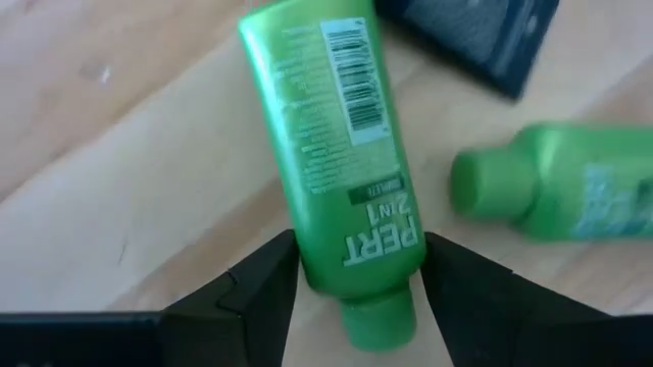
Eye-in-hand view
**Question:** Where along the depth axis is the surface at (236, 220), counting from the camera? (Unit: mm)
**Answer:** ~107 millimeters

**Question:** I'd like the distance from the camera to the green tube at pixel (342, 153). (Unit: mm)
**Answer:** ~83 millimeters

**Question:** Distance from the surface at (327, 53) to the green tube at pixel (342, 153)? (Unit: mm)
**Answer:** ~24 millimeters

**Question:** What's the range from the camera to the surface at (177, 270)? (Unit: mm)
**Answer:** ~107 millimeters

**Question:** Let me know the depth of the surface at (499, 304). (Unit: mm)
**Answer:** ~64 millimeters

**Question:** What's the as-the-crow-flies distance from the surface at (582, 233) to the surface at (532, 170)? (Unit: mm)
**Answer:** ~25 millimeters

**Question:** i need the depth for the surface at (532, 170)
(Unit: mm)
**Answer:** ~92 millimeters

